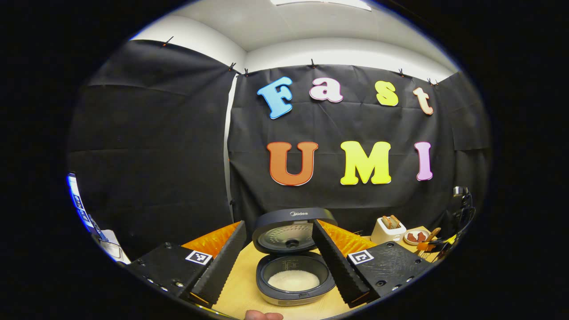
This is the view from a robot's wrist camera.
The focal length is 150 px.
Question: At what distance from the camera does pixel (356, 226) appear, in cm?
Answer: 70.6 cm.

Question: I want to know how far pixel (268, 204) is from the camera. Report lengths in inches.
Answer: 34.4 in.

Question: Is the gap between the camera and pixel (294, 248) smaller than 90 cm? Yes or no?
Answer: Yes.

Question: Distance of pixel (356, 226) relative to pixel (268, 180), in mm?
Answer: 655 mm.

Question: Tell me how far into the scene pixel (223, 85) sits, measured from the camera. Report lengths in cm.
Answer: 81.6 cm.

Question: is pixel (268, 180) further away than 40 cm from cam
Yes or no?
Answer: Yes.

